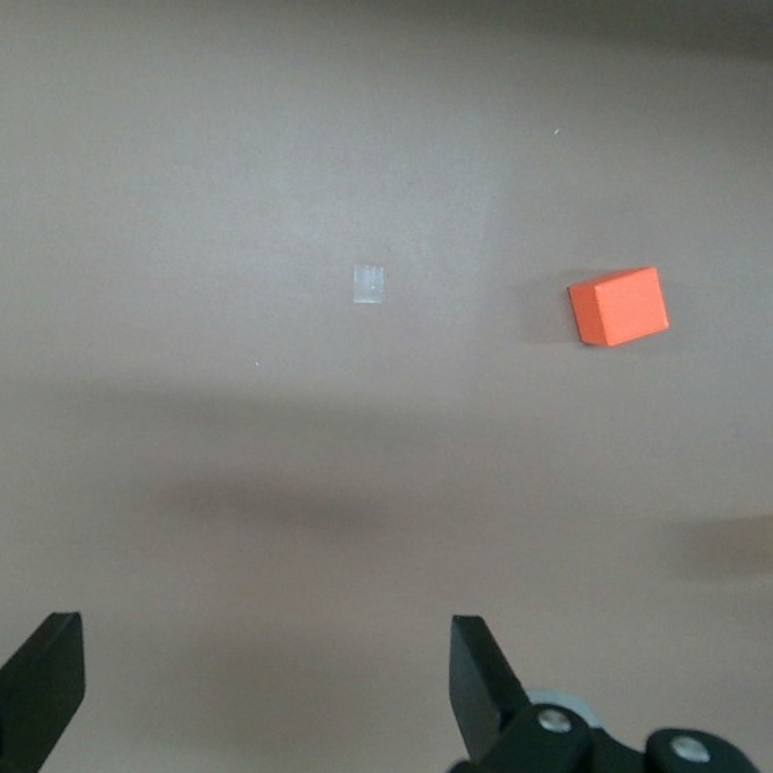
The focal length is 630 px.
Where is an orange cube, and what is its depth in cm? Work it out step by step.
Position in the image: (619, 306)
Endpoints: (611, 275), (628, 340)
Size in pixels = √((628 − 611)² + (340 − 275)²) = 67 px
Actual size ≈ 5.2 cm
Distance = focal length × actual size / size in pixels = 630 × 5.2 / 67 = 48.9 cm
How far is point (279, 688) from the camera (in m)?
0.564
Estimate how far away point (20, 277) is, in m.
0.511
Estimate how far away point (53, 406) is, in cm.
52.6
